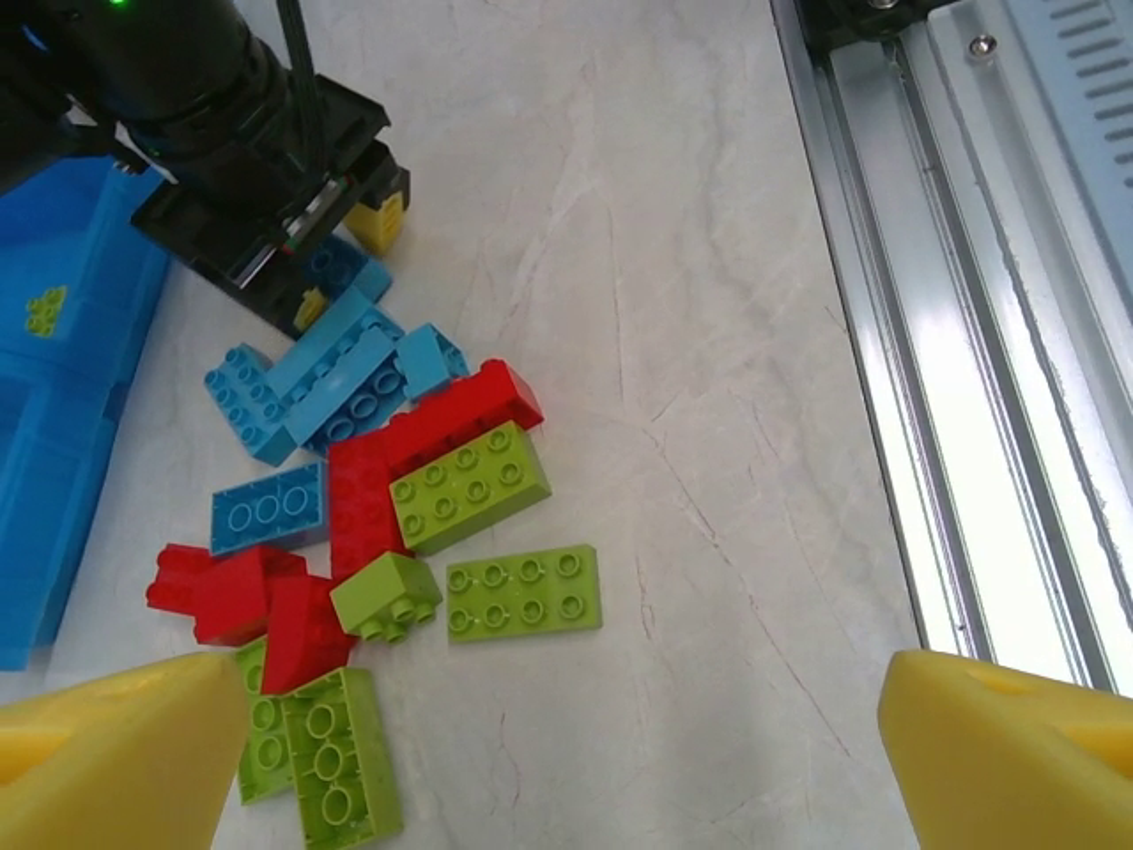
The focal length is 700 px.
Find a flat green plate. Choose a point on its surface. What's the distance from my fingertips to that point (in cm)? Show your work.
Where the fingertips would meet: pixel (562, 690), depth ≈ 9.3 cm
Flat green plate: pixel (523, 594), depth ≈ 27.6 cm
Forward = object depth − fingertip depth = 27.6 − 9.3 = 18.3 cm
Right of the fingertips ≈ -1.4 cm
Down from the fingertips ≈ 3.1 cm
Total distance = √(forward² + right² + down²) = √(18.3² + (-1.4)² + 3.1²) = 18.6 cm
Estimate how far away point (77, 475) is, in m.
0.37
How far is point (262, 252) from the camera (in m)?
0.28
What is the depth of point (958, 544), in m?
0.24
